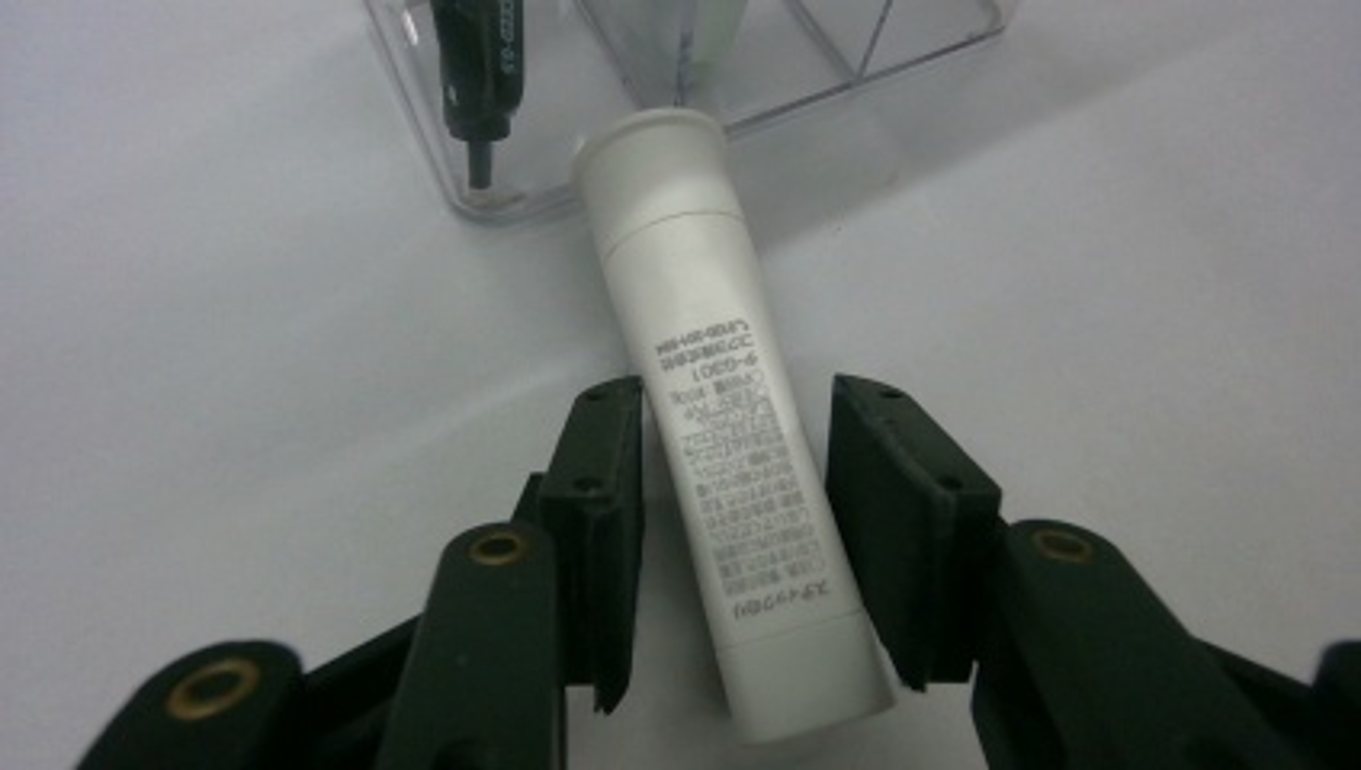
I'd like the real length of the white tube at 791,630, please. Report lengths in mm. A rough figure will do.
89mm, roughly.
Before the grasp: does the white tube at 791,630 fit within a 50mm grip aperture? (yes/no)
yes
How far away from the viewer does the white tube at 791,630 sit? Report lengths in mm. A rough figure will do.
Close to 87mm.
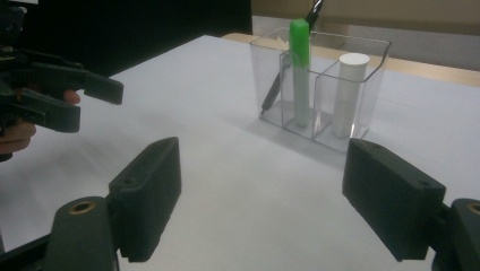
Before the grasp: does the holder fit within a 70mm grip aperture? (yes/no)
no
How far away from the viewer does the green highlighter at 299,25 sit? Report lengths in mm. A rough figure will do.
Close to 241mm.
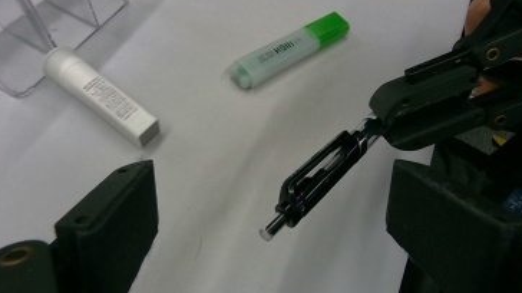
Before the grasp: does the green highlighter fit within a 10mm grip aperture? (yes/no)
no
How far away from the viewer does the green highlighter sit? Report lengths in mm. A rough figure will do.
Close to 252mm.
